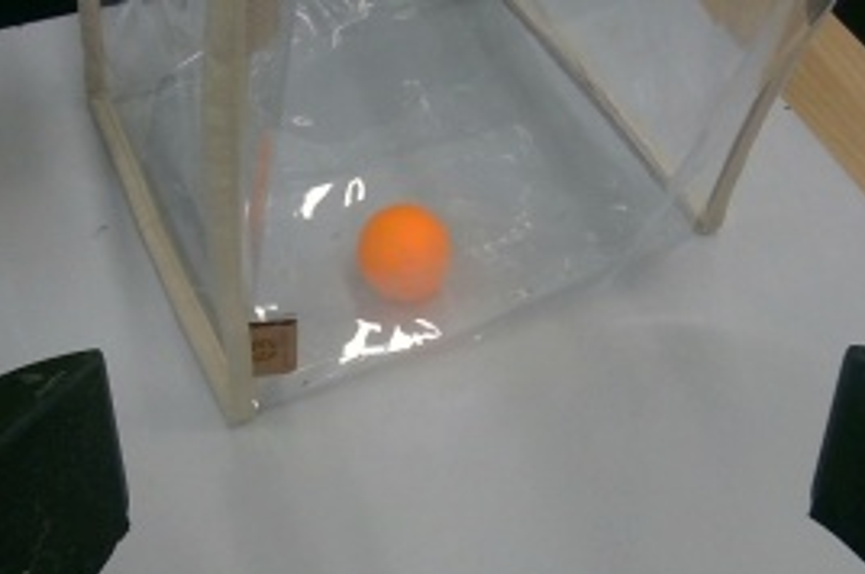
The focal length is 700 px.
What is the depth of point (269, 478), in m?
0.280
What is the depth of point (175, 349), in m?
0.302
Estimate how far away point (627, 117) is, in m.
0.368
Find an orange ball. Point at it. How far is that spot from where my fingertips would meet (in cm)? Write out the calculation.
Where the fingertips would meet: pixel (473, 440), depth ≈ 11.2 cm
Orange ball: pixel (401, 240), depth ≈ 30.4 cm
Ahead = object depth - fingertip depth = 30.4 - 11.2 = 19.2 cm
Right of the fingertips ≈ -1.5 cm
Down from the fingertips ≈ -7.3 cm
Distance = √(ahead² + right² + down²) = √(19.2² + (-1.5)² + (-7.3)²) = 20.6 cm
